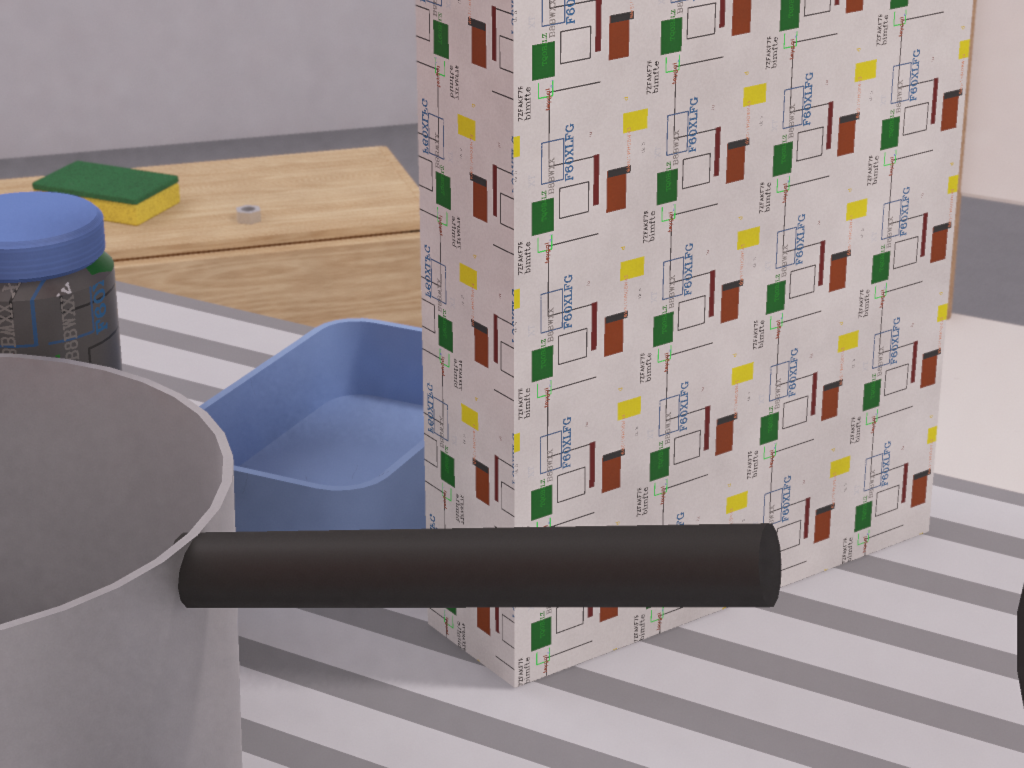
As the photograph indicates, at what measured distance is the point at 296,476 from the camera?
911mm

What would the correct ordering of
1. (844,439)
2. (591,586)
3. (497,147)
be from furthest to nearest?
(844,439)
(497,147)
(591,586)

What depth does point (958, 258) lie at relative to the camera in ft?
11.722

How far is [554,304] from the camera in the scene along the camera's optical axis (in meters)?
0.716

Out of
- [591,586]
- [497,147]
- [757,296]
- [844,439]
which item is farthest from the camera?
[844,439]

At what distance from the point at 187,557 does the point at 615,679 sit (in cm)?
20.6

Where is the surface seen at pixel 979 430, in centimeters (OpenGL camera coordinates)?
(39.9, -4.0, -187.6)

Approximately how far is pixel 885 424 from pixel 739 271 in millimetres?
110

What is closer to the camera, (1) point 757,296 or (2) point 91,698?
(2) point 91,698

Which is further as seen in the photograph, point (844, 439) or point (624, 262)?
point (844, 439)

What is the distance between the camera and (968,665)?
2.552ft

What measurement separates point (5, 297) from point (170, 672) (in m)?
0.185

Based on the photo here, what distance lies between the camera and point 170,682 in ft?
2.049

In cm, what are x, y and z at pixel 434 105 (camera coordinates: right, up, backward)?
(-2.5, 9.1, -71.7)

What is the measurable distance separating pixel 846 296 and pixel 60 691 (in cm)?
33.8

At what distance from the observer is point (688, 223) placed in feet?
2.424

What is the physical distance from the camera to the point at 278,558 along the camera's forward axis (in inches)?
23.86

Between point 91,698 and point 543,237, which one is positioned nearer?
point 91,698

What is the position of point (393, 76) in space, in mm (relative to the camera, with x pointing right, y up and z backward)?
(-227, 590, -4215)

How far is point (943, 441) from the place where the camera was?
1856 millimetres

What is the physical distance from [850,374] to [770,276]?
0.210ft

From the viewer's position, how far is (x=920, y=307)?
2.698 feet

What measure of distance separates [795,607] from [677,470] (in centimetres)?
8.2
